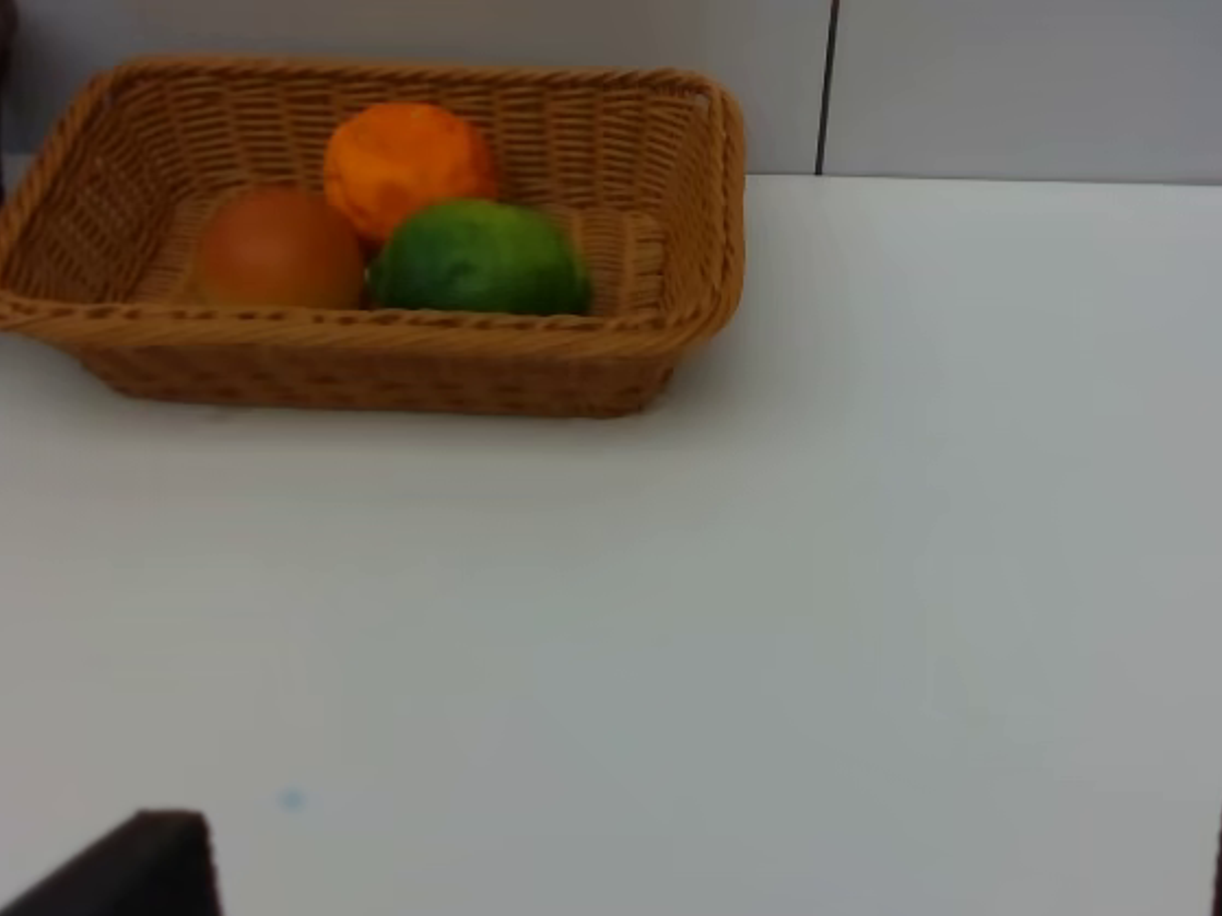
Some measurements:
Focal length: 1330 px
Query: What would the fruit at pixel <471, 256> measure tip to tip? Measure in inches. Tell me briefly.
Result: In real life, the fruit at pixel <471, 256> is about 3.1 inches long.
